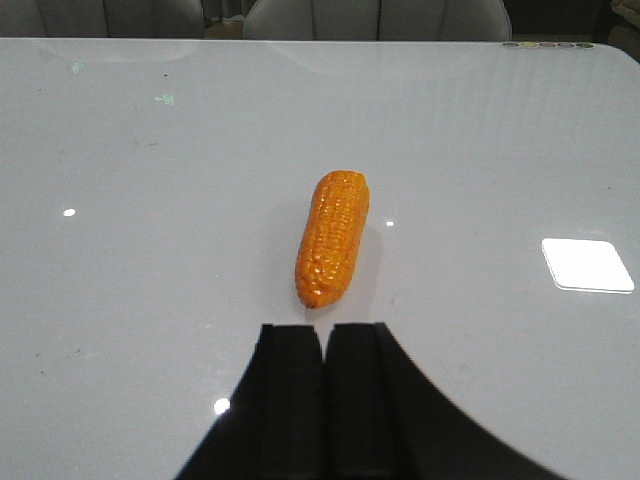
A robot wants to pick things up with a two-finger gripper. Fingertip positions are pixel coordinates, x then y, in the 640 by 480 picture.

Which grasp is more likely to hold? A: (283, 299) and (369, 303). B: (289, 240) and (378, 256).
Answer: B

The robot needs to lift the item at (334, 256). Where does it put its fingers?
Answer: [[292, 243], [374, 251]]

